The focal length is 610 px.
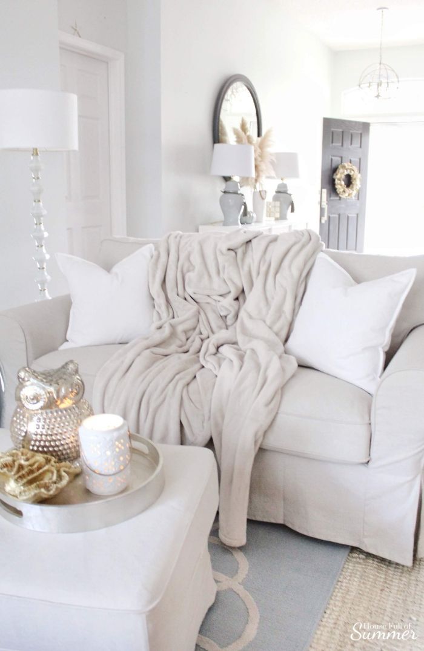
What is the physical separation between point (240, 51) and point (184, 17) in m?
1.01

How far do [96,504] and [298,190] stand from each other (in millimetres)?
6167

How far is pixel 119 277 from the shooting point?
2531mm

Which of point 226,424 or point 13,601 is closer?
point 13,601

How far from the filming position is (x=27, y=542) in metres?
1.20

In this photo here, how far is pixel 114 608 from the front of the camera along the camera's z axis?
42.0 inches

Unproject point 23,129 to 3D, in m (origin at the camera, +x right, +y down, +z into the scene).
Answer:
(-0.84, -0.88, 2.72)

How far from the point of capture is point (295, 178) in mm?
6094

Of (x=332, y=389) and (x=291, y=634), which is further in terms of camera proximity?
(x=332, y=389)

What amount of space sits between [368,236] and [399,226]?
49 cm

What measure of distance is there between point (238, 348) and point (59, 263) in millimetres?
899

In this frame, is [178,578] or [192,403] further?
[192,403]

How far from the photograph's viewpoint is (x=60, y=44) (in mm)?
3812

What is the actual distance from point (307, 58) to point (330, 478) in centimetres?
613

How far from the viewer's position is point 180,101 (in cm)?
445

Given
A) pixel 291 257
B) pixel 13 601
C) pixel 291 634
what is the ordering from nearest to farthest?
pixel 13 601, pixel 291 634, pixel 291 257

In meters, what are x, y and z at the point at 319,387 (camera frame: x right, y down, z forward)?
(0.35, 0.20, 1.97)

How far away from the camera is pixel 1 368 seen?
2.36 meters

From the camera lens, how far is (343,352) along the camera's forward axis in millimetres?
2033

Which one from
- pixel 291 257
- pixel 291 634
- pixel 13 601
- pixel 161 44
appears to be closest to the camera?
pixel 13 601

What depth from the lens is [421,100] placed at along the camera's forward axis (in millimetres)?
7594

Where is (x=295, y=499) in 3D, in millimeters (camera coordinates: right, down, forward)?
(269, 561, 1968)

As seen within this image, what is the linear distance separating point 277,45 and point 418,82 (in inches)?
94.1
